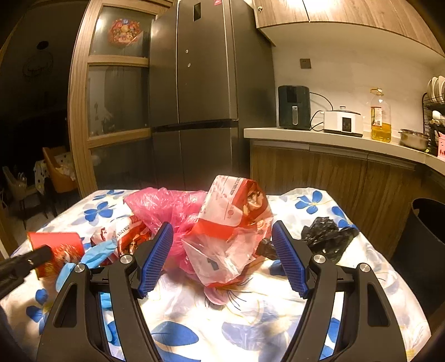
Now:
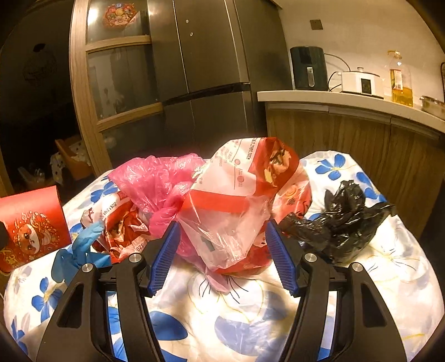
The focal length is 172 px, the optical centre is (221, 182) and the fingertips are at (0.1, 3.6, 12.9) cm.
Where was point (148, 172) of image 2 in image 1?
[164, 202]
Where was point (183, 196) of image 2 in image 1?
[194, 224]
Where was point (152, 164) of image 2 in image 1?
[165, 195]
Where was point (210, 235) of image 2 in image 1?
[212, 256]
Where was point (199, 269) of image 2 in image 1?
[203, 285]
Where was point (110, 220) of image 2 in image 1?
[124, 241]
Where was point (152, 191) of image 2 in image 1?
[167, 218]
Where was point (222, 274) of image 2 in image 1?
[222, 288]
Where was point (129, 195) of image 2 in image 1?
[143, 219]
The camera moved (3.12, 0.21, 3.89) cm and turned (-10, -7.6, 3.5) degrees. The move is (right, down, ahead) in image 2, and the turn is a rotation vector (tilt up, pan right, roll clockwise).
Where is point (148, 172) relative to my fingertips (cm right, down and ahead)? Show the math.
In image 1: (164, 202)
Lens distortion: small
Corrected for the turn = (164, 202) rotated by (10, 7.6, -3.5) degrees = (189, 174)
Parallax in x = 189 - 148 = 41 px
Pixels from centre = 189 - 221 = -32 px
Depth = (focal length * move right - pixels from centre * move ahead) / parallax = (172 * 3.12 - (-32) * 3.89) / 41 = (536.64 - (-124.48)) / 41 = 661.12 / 41 = 16.1 cm
Right of the camera ≈ -7.3 cm
Down from the camera ≈ -1.0 cm
Offset = (right, down, depth) - fingertips = (-7.3, -1.0, 16.1) - (0.1, 3.6, 12.9) = (-7.4, -4.6, 3.2) cm
Between the fingers? no
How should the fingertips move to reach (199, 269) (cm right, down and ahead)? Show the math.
In image 1: (203, 285)
Lens distortion: noticeable, but triangulation still works here
Corrected for the turn = (203, 285) rotated by (10, 7.6, -3.5) degrees = (231, 248)
Parallax in x = 231 - 199 = 32 px
Pixels from centre = 231 - 221 = 10 px
Depth = (focal length * move right - pixels from centre * move ahead) / parallax = (172 * 3.12 - 10 * 3.89) / 32 = (536.64 - 38.9) / 32 = 497.74 / 32 = 15.6 cm
Right of the camera ≈ -2.2 cm
Down from the camera ≈ 8.7 cm
Offset = (right, down, depth) - fingertips = (-2.2, 8.7, 15.6) - (0.1, 3.6, 12.9) = (-2.3, 5.1, 2.7) cm
Between the fingers? no
